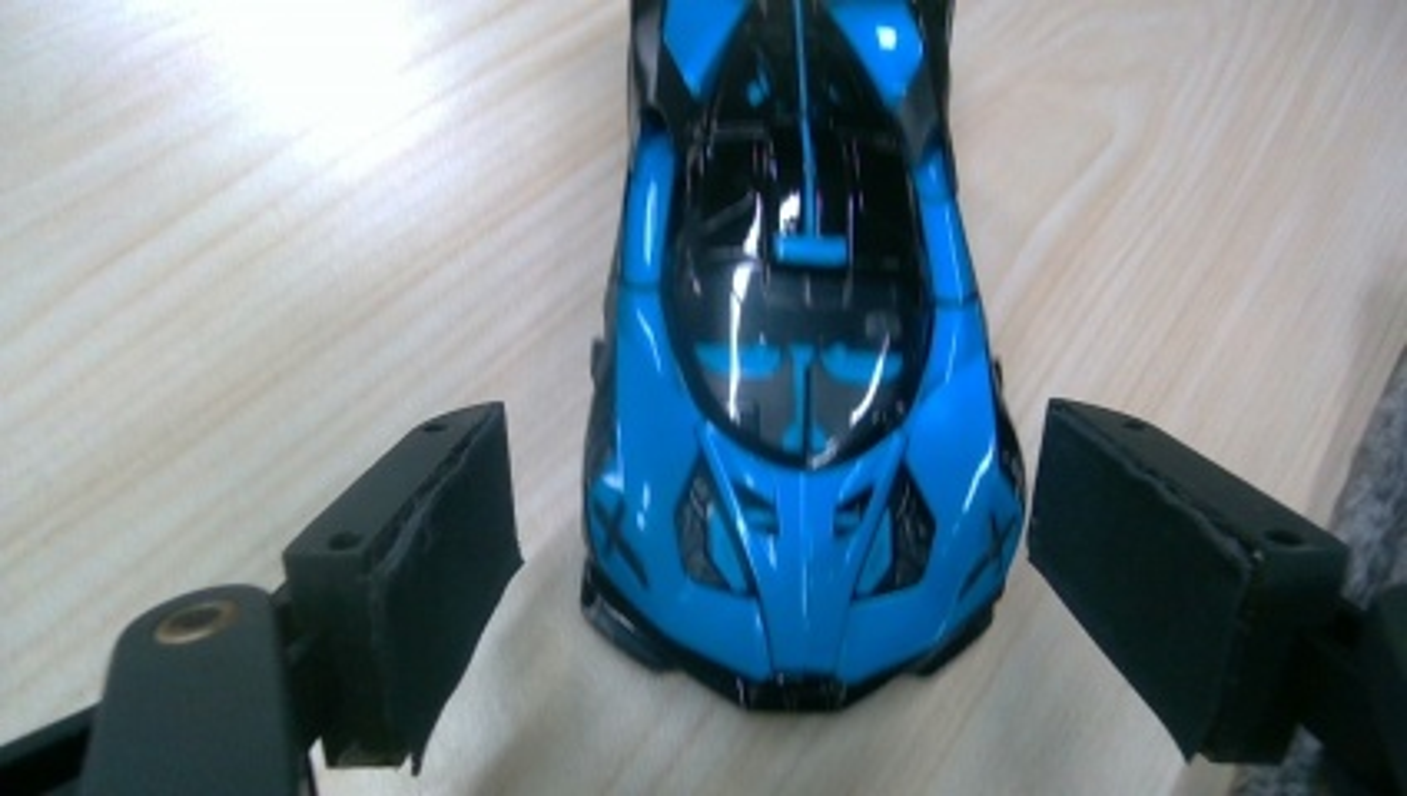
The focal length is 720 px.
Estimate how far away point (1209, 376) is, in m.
0.148
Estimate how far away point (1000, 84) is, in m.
0.185
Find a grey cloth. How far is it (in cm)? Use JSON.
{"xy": [1368, 509], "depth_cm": 13.2}
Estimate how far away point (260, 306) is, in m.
0.142
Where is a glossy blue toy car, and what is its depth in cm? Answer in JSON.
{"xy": [804, 519], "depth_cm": 10.6}
